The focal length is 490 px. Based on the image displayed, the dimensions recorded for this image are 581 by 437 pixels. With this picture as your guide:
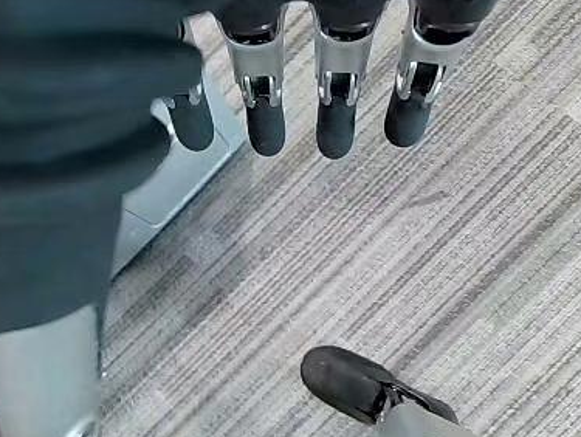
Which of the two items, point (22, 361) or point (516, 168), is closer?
point (22, 361)

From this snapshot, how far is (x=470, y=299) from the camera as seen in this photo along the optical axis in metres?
0.547

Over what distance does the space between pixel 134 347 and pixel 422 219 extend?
15.31 inches

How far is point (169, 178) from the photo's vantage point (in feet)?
1.747

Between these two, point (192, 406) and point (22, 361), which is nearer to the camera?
point (22, 361)

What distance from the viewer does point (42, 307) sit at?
0.051 metres

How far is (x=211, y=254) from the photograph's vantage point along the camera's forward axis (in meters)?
0.617

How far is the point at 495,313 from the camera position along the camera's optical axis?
0.539 m

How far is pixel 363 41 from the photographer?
0.441 ft

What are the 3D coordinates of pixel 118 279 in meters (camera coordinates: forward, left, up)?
(0.632, 0.222, -0.080)

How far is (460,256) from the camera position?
562 mm

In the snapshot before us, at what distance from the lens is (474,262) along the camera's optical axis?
1.831 ft

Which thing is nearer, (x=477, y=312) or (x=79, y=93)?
(x=79, y=93)

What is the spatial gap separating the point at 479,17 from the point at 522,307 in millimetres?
502

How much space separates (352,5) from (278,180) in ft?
1.781

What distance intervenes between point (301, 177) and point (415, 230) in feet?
0.516

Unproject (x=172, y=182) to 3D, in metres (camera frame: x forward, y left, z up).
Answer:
(0.539, 0.127, 0.038)

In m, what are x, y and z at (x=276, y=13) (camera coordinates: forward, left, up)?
(0.109, 0.003, 0.042)

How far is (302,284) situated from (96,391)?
52.3 centimetres

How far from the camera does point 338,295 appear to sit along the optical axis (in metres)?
0.573

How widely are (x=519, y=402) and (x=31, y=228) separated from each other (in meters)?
0.576
